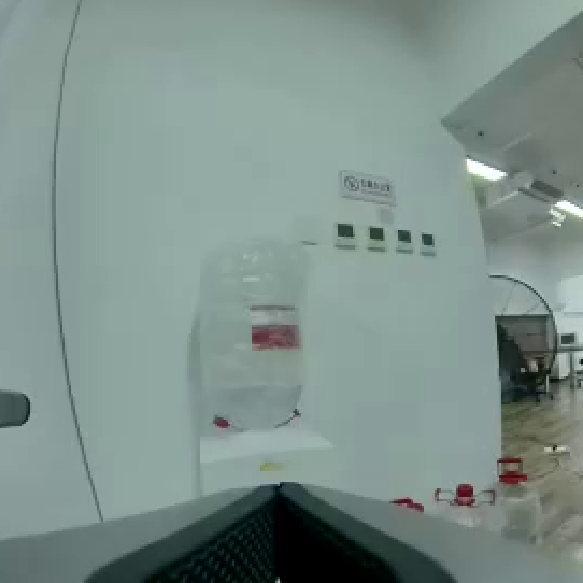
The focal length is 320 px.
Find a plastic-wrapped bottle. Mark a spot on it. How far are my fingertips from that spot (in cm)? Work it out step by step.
Where the fingertips would meet: at (264, 481), depth ≈ 10.7 cm
Plastic-wrapped bottle: at (250, 282), depth ≈ 72.0 cm
Forward = object depth - fingertip depth = 72.0 - 10.7 = 61.3 cm
Right of the fingertips ≈ -6.9 cm
Down from the fingertips ≈ -15.6 cm
Distance = sqrt(forward^2 + right^2 + down^2) = sqrt(61.3^2 + (-6.9)^2 + (-15.6)^2) = 63.6 cm
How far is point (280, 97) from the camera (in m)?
1.08
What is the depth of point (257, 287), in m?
0.72
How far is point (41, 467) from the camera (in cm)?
72.7
